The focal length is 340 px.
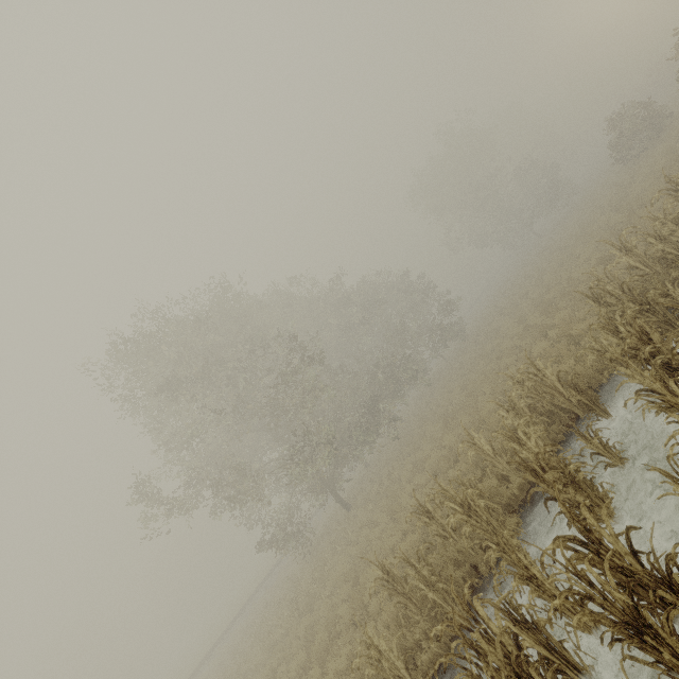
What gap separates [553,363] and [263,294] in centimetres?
2228

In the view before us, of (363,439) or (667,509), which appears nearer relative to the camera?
(667,509)

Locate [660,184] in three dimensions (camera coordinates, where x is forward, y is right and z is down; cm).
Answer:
(1395, 1319, -639)

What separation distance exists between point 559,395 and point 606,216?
53.4ft

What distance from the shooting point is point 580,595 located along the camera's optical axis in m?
3.51

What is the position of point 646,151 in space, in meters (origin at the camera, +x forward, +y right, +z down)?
(22.30, 20.17, -12.37)

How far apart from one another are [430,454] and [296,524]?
493 inches

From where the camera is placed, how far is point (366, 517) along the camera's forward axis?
16.9 meters

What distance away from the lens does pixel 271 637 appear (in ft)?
49.0

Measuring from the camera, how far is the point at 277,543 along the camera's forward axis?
66.5 ft

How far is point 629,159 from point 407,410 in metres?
25.8

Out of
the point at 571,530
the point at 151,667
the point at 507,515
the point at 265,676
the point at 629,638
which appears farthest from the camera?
the point at 151,667

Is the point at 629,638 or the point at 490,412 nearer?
the point at 629,638

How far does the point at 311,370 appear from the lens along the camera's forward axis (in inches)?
703

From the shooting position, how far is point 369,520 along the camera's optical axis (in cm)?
1580

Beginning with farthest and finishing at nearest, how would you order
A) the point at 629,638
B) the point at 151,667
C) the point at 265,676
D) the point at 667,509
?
the point at 151,667 → the point at 265,676 → the point at 667,509 → the point at 629,638

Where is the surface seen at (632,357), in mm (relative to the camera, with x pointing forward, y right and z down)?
(6211, 5367, 320)

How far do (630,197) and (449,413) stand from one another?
1440 centimetres
